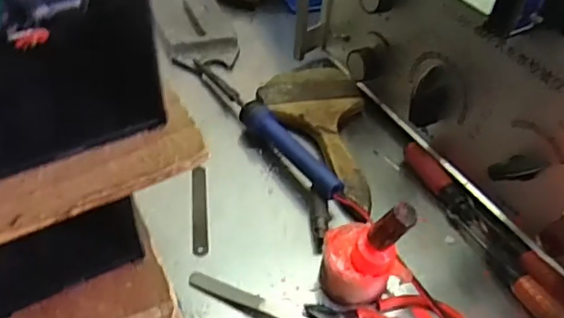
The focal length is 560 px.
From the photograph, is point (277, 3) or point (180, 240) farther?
point (277, 3)

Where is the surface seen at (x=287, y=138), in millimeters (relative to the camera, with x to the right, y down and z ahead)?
(5, -17, 471)

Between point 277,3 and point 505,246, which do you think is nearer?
point 505,246

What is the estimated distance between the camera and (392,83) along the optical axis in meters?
0.523

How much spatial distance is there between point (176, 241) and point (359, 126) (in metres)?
0.230

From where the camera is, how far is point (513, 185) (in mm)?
425

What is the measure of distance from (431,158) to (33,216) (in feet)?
1.112

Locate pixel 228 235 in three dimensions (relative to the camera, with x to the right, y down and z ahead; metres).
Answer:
(-0.040, 0.057, 0.428)

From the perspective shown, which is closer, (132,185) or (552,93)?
(132,185)

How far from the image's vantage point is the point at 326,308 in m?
0.381

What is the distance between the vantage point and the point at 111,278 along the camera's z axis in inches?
15.20

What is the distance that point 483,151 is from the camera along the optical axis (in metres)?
0.439

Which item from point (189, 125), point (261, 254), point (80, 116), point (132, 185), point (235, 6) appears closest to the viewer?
point (132, 185)

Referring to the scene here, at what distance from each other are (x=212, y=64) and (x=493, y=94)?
0.972 feet

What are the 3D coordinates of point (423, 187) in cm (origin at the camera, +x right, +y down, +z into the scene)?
(12.2, 2.4, 47.9)

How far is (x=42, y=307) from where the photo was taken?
0.366 metres

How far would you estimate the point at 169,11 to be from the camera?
64.2 centimetres

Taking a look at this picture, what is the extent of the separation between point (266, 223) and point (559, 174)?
0.215 m

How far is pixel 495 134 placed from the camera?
42.2 centimetres

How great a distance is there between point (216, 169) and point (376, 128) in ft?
0.561

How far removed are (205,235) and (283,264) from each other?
0.064m

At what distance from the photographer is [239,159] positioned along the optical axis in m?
0.496

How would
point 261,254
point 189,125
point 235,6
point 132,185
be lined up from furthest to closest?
point 235,6 → point 261,254 → point 189,125 → point 132,185
